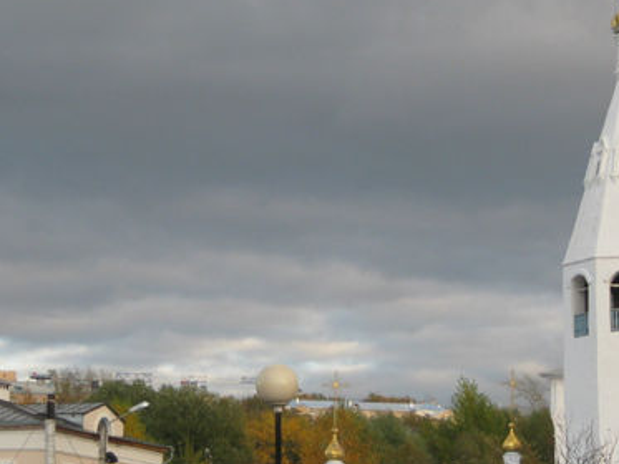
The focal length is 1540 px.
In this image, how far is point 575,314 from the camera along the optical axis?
41627 mm

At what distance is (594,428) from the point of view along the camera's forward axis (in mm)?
40355

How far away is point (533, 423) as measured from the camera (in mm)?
77055

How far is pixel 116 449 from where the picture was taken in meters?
49.4

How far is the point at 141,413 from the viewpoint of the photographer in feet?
247

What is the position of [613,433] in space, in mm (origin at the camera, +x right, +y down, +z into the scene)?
(8024, 5329, 40302)

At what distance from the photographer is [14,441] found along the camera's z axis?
1738 inches

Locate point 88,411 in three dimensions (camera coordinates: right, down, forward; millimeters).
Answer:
(-6908, 5651, 48339)

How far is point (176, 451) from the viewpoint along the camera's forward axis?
238ft

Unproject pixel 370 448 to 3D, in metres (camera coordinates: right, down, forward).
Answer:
(3.17, 11.18, 79.02)

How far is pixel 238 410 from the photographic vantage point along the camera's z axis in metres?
78.7

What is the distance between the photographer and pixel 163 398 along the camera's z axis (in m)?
74.8
